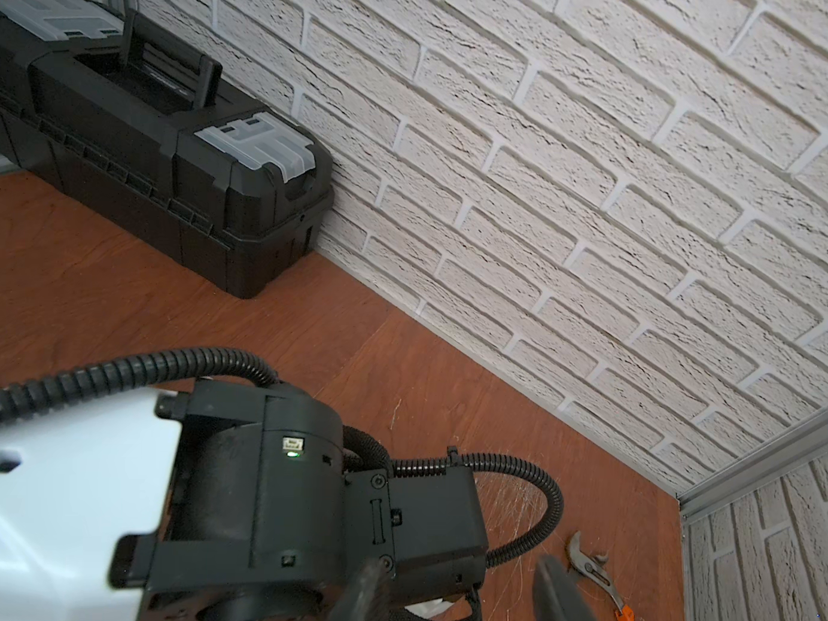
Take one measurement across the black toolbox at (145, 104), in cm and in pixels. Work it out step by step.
Physical span ≈ 25.0 cm
Endpoints: (85, 205), (184, 40)
Span in the image = √((184 − 85)² + (205 − 40)²) = 192 px
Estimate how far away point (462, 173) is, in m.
0.584
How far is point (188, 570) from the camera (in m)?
0.120
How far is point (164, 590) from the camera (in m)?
0.115
